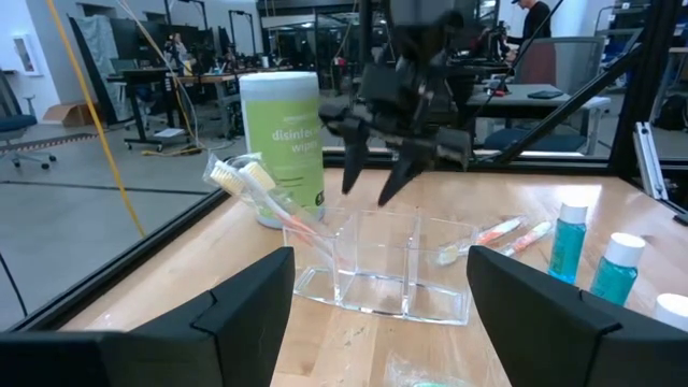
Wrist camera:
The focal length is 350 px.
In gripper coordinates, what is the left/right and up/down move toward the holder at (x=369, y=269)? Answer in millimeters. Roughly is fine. right by 16 mm, down by 169 mm
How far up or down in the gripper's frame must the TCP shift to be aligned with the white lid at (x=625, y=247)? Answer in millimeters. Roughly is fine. down by 72 mm
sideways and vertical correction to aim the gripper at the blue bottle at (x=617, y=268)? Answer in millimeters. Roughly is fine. right by 206 mm, down by 92 mm
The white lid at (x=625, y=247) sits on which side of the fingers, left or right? right
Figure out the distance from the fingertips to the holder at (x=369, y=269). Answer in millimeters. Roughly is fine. ~318 mm
